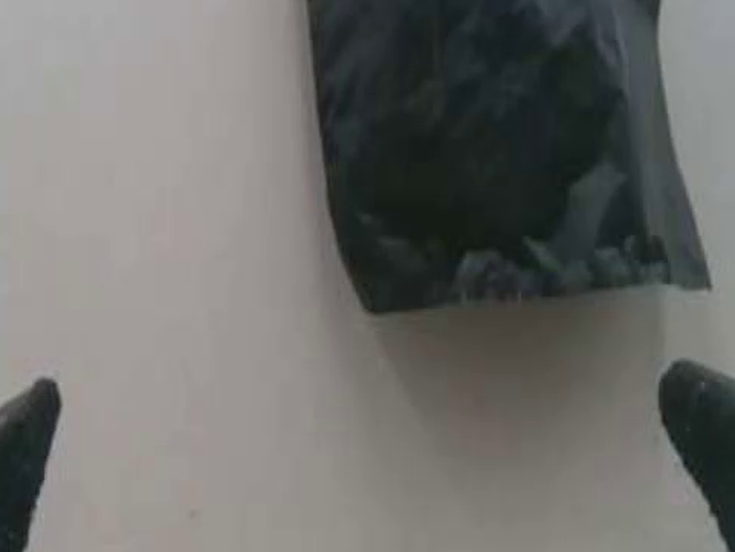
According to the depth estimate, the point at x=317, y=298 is 43.6 cm from the camera.
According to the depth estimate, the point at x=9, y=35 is 38.8 cm from the camera.
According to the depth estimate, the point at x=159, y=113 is 40.2 cm from the camera.
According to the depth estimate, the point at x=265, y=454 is 44.3 cm from the camera.
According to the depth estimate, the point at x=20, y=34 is 38.9 cm from the camera.
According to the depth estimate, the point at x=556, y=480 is 48.3 cm from the camera.
